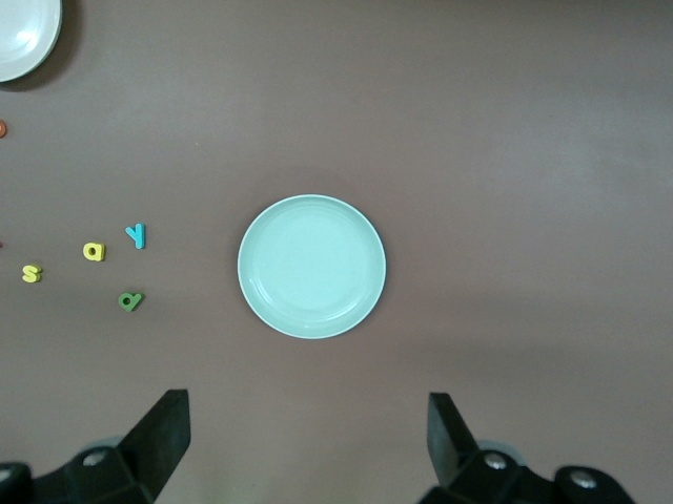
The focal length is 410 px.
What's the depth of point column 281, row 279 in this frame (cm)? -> 56.8 centimeters
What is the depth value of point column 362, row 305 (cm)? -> 56.4 centimeters
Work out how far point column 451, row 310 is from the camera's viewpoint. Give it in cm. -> 58.0 centimeters
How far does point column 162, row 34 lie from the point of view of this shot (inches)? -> 20.4 inches
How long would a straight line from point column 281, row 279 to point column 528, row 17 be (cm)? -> 47.0 centimeters
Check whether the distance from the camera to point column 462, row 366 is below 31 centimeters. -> no
